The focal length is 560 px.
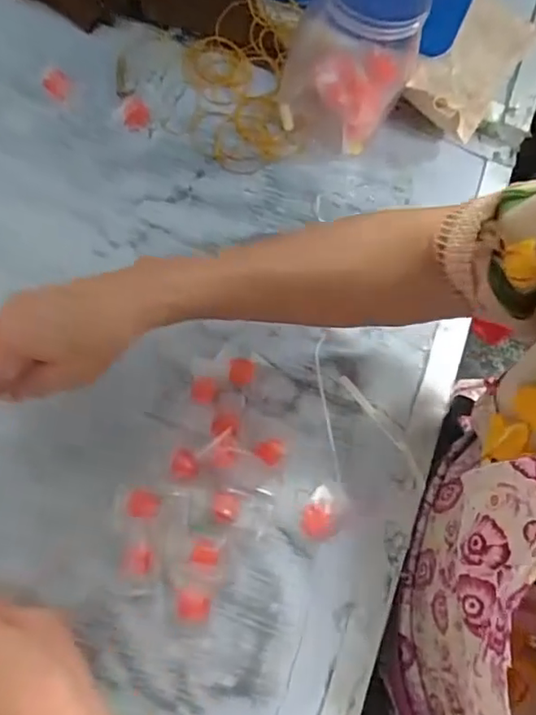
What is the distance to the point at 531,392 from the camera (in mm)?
309

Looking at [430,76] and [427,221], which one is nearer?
[427,221]

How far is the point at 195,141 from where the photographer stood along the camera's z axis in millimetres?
499

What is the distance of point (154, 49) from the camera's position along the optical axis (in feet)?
1.717

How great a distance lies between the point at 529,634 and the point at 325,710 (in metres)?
0.176

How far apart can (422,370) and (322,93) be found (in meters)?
0.253

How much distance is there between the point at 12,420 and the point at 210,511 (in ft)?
0.539

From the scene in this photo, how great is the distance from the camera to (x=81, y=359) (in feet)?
1.064

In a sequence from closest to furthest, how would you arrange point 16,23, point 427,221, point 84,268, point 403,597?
point 427,221, point 403,597, point 84,268, point 16,23

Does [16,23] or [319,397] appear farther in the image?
[16,23]

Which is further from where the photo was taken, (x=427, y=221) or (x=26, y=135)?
(x=26, y=135)

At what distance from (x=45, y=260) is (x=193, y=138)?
170 millimetres

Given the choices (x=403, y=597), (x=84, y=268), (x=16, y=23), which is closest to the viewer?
(x=403, y=597)

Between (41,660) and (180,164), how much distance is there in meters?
0.389

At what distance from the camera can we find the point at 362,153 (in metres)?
0.506

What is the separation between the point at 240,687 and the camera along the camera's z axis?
373 mm

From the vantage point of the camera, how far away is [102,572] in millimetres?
389

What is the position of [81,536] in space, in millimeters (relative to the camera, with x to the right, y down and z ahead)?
(-134, 128, 400)

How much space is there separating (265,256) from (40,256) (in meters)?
0.219

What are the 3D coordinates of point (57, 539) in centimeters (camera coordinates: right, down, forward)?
(-15.0, 13.0, 39.8)

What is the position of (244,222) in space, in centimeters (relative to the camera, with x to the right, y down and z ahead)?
(-2.0, -11.5, 47.9)

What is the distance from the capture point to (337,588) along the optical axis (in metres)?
0.399

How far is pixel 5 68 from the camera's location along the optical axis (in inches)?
19.97
